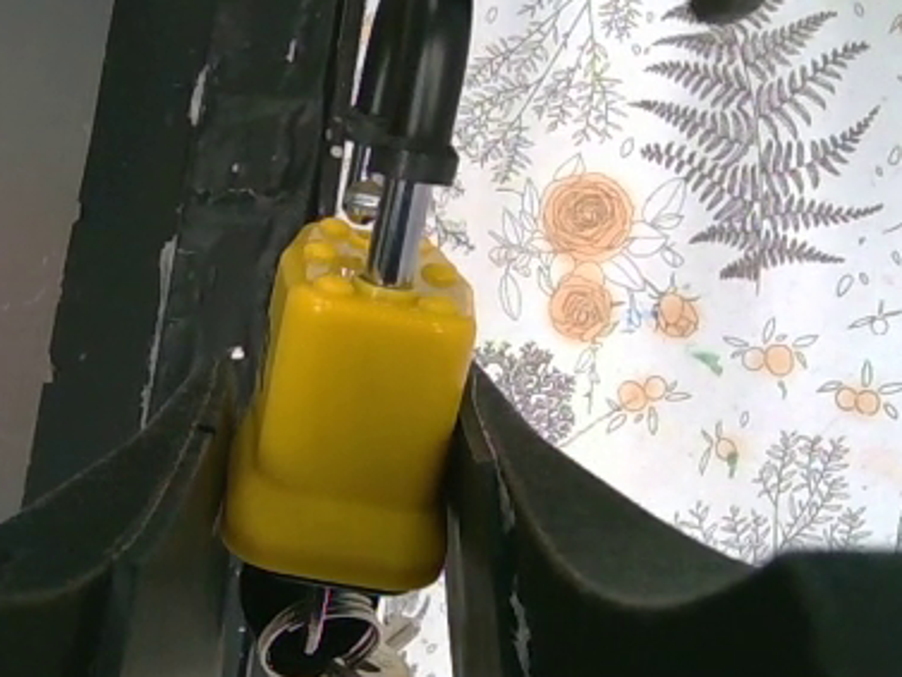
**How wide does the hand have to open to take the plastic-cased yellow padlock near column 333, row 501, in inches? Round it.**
1 in

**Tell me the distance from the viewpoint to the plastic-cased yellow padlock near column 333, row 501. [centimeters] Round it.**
11 cm

